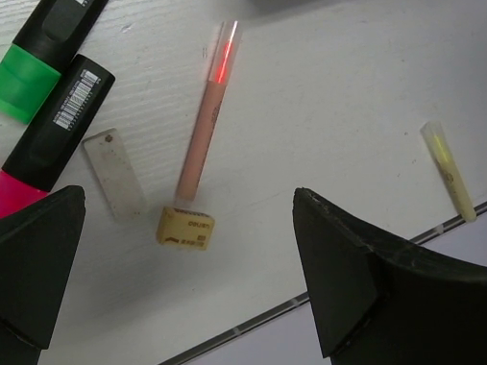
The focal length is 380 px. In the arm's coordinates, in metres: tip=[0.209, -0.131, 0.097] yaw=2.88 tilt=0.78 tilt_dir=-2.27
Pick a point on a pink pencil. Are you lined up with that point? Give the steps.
Pink pencil: pixel (230, 35)
Going straight down, the gripper lands at: (136, 156)
Error right in the picture ≈ 0.057 m
Error up in the picture ≈ 0.072 m
Picture right, in the arm's axes = (cos(yaw), sin(yaw)) = (cos(2.88), sin(2.88)) = (-0.966, 0.259)
Picture up, in the arm's axes = (-sin(yaw), cos(yaw)) = (-0.259, -0.966)
Move = error right × picture right + error up × picture up = 0.057 × (-0.966, 0.259) + 0.072 × (-0.259, -0.966) = (-0.074, -0.055) m
New position = tip + move = (0.209, -0.131) + (-0.074, -0.055) = (0.135, -0.186) m
Length of the move = √((-0.074)² + (-0.055)²) = 0.092 m
Lined up (within 0.02 m)? 0.092 ≥ 0.02, so no
